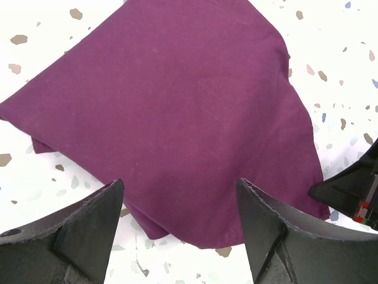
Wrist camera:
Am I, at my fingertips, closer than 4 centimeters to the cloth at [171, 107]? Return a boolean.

false

